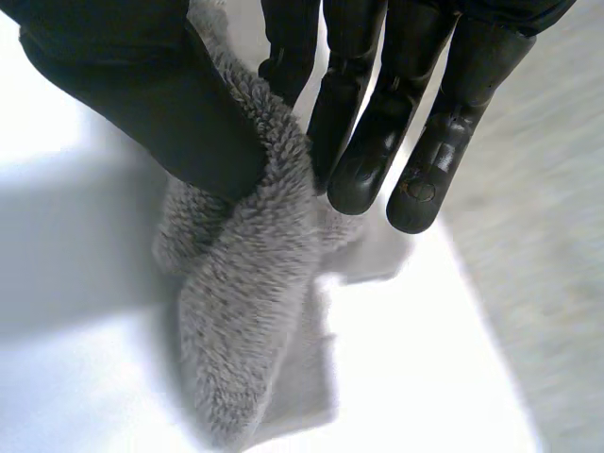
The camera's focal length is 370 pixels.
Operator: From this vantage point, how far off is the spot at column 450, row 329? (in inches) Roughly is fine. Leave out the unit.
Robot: 21
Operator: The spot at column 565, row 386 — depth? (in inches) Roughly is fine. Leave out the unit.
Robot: 22
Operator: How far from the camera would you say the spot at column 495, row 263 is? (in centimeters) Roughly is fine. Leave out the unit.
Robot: 61
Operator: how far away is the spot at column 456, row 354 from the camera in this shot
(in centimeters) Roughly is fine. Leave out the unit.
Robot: 54
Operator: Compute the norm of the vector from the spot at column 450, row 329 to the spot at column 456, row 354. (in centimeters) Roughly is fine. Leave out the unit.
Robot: 3
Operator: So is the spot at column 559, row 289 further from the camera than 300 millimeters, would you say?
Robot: yes
